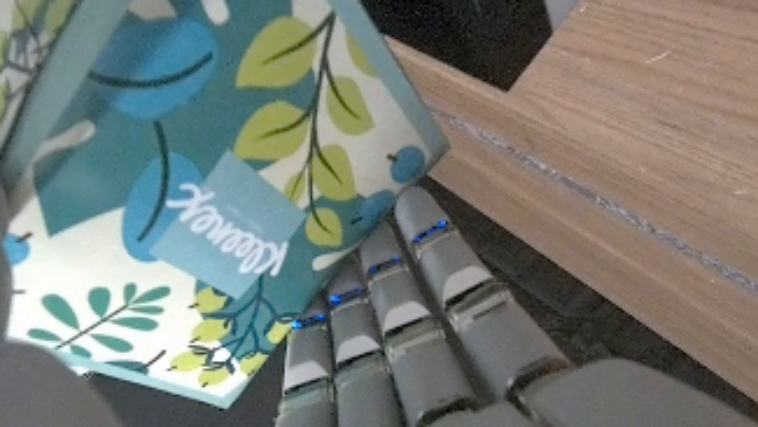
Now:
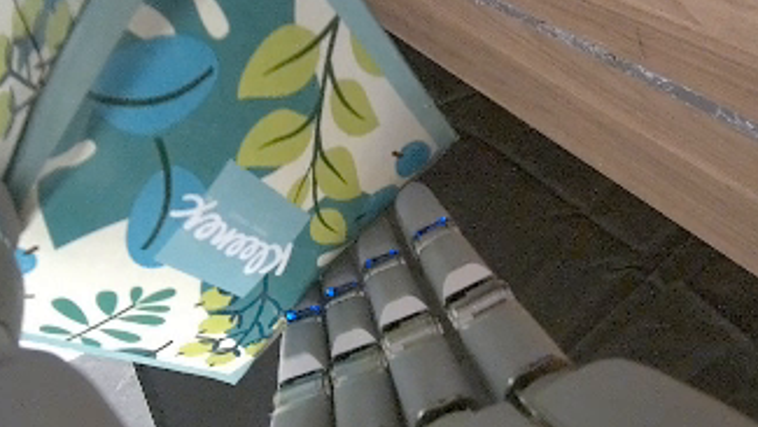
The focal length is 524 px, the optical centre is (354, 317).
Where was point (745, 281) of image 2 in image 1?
[654, 342]
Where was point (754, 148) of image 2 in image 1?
[631, 230]
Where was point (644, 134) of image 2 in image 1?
[551, 213]
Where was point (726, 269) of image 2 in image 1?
[637, 331]
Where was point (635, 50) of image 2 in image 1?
[527, 145]
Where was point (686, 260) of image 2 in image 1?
[603, 323]
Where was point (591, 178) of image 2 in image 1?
[518, 248]
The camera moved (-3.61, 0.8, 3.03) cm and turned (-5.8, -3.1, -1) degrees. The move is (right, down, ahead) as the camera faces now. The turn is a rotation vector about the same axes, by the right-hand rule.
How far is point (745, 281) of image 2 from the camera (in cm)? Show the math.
Same point in image 1: (654, 342)
Lens distortion: small
With the camera's turn undone = (654, 342) rotated by (5.8, 3.1, 1) degrees = (693, 295)
Parallax in x = 693 - 745 = -52 px
Pixels from centre = 693 - 354 = 339 px
Depth = (focal length * move right - pixels from centre * move ahead) / parallax = (524 * (-3.61) - 339 * 3.03) / (-52) = (-1891.64 - 1027.17) / (-52) = -2918.81 / (-52) = 56.1 cm
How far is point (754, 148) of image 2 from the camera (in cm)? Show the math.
Same point in image 1: (631, 230)
Lens distortion: small, but non-square pixels can throw off triangulation
Depth ≈ 37.1 cm
